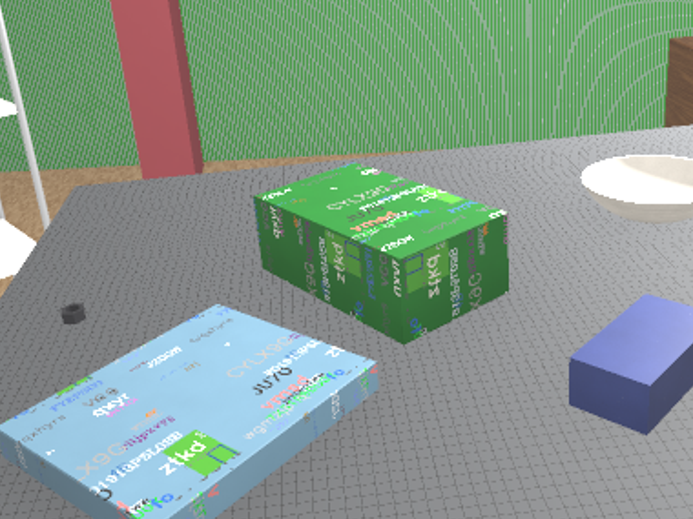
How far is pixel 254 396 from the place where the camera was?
0.49m

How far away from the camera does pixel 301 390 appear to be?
489 millimetres

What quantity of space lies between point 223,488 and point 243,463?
16mm

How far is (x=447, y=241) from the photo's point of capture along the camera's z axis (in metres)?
0.56

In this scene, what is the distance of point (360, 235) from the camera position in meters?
0.57

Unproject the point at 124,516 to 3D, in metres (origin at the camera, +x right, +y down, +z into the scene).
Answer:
(-0.104, 0.121, 0.411)

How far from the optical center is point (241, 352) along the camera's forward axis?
0.53 meters

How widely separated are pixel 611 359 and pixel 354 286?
0.603 feet

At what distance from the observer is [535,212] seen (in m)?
0.74

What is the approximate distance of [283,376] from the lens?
50.4 cm

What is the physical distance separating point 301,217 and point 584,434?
0.818 feet

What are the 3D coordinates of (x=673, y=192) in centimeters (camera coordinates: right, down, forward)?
(28.5, -5.9, 74.5)

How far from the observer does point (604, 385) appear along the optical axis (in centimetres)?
46.7

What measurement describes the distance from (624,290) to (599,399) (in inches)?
6.06

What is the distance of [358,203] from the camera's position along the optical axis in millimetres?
627

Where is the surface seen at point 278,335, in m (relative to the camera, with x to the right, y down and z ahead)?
(-0.043, 0.048, 0.547)
